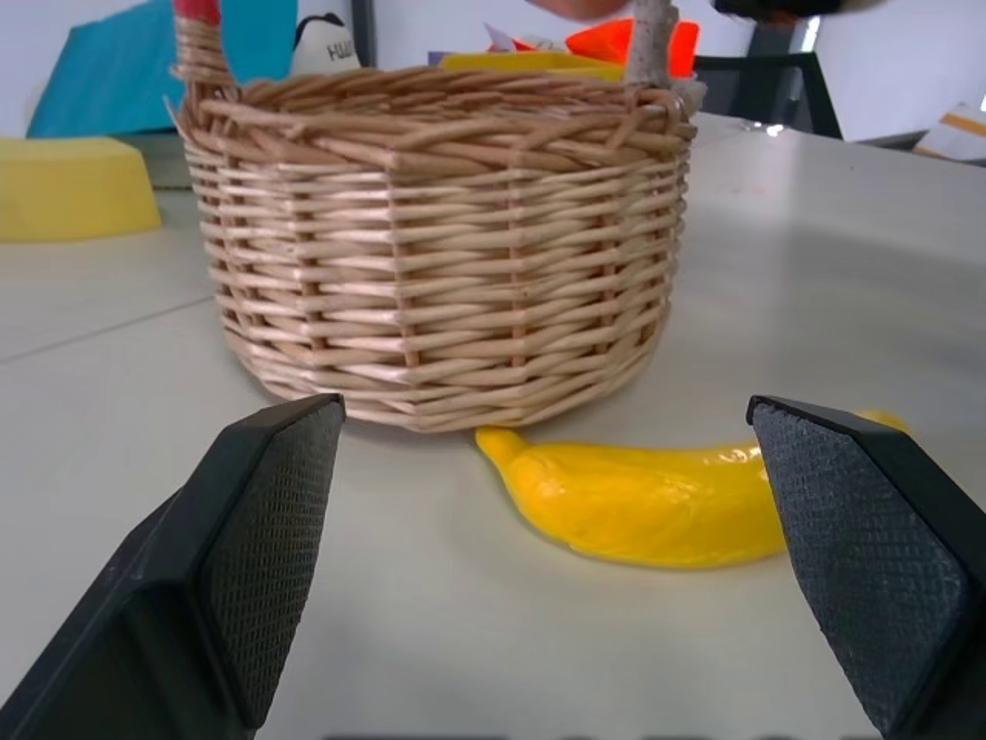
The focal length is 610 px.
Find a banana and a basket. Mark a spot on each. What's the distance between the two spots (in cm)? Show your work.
Banana: at (647, 501), depth: about 16.8 cm
Basket: at (446, 247), depth: about 18.1 cm
Offset across the image: about 9.2 cm
Depth offset = 18.1 - 16.8 = 1.3 cm
Straight-line distance = sqrt(offset across the image^2 + depth offset^2) = sqrt(9.2^2 + 1.3^2) = 9.3 cm
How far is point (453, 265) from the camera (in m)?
0.184
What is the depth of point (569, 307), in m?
0.202
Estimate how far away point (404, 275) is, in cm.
18.2
